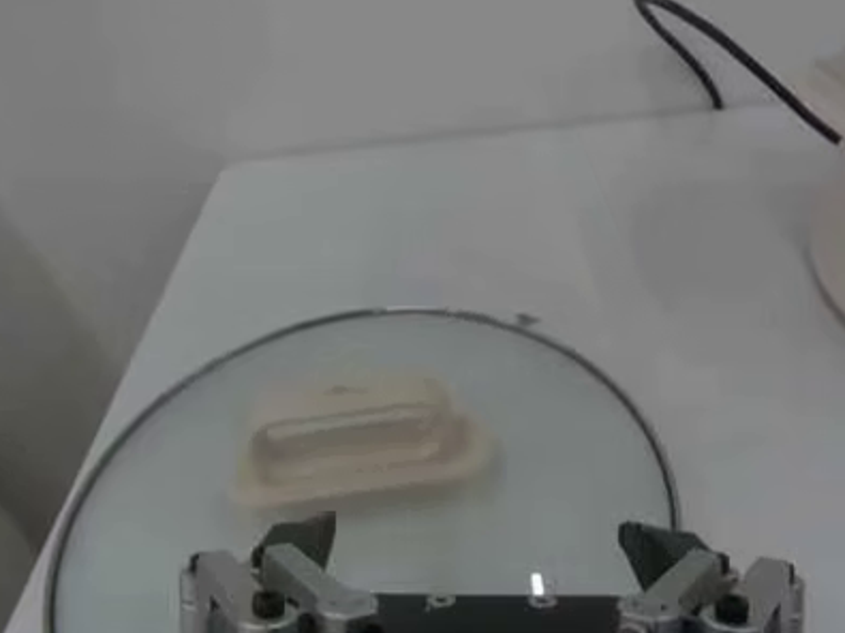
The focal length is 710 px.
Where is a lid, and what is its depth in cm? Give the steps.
Location: (497, 533)
Opposite edges: (47, 612), (625, 397)
Apparent size = sqrt((625 - 47)^2 + (612 - 397)^2) = 617 px
Real size ≈ 28.1 cm
Depth = focal length * real size / apparent size = 710 * 28.1 / 617 = 32.3 cm
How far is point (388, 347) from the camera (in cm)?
40.6
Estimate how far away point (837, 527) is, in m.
0.300
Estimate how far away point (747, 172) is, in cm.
54.2
